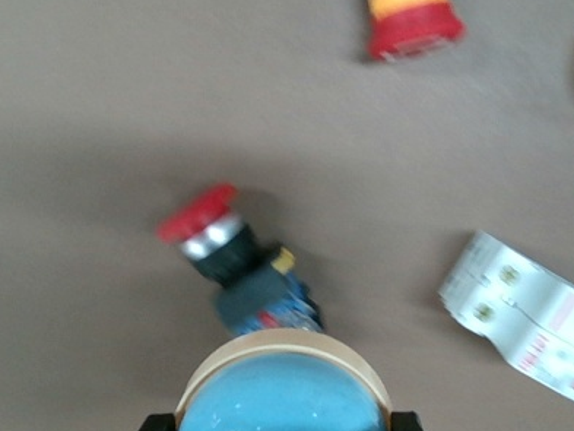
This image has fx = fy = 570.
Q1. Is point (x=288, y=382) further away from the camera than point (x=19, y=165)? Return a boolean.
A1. False

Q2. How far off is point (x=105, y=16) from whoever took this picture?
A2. 25 cm, roughly.

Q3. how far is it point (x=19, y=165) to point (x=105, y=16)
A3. Just about 8 cm.

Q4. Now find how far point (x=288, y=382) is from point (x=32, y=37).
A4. Best guess: 20 cm.

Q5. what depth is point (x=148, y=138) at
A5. I'd estimate 26 cm.

